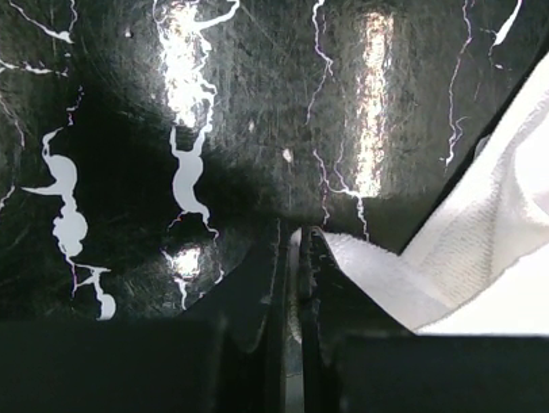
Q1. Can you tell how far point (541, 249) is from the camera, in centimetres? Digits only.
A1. 18.5

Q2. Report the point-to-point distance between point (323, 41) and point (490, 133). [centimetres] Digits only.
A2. 7.6

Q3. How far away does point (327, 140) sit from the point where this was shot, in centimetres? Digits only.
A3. 16.5

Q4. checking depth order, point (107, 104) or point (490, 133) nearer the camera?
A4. point (107, 104)

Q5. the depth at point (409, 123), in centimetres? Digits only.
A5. 17.3

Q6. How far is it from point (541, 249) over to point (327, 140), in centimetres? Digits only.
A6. 9.0

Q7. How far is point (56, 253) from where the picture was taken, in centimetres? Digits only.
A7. 14.6

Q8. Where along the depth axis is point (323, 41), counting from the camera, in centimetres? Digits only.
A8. 15.3

